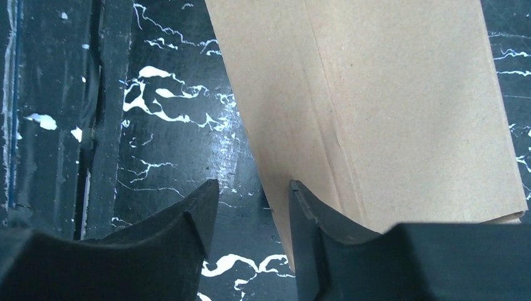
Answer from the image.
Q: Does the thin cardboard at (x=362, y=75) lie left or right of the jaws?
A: Easy: right.
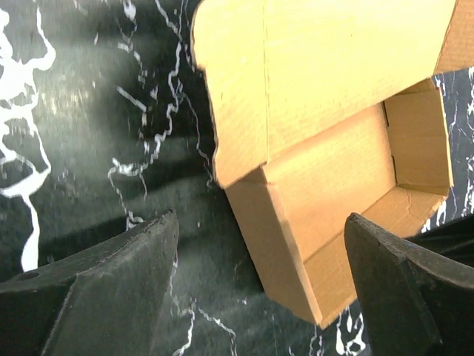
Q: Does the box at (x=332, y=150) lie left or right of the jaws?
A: Easy: right.
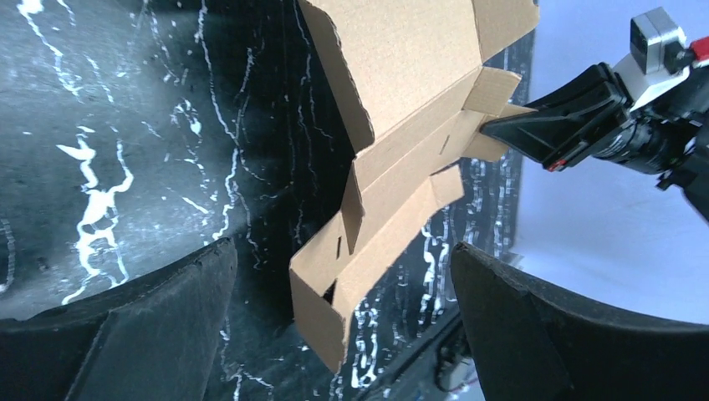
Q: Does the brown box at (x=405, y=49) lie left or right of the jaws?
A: Easy: right.
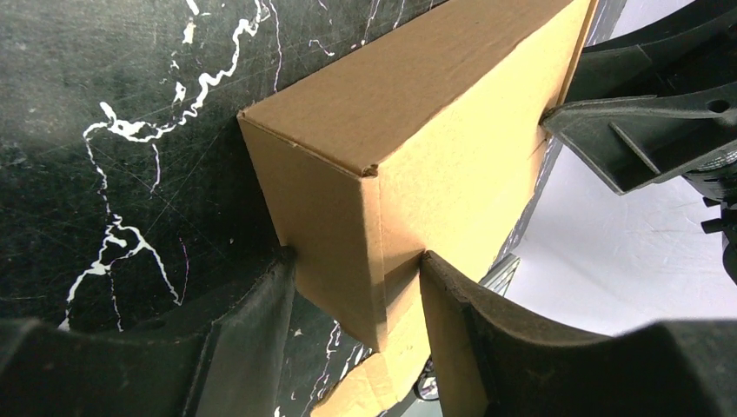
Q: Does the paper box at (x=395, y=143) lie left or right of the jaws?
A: Easy: right.
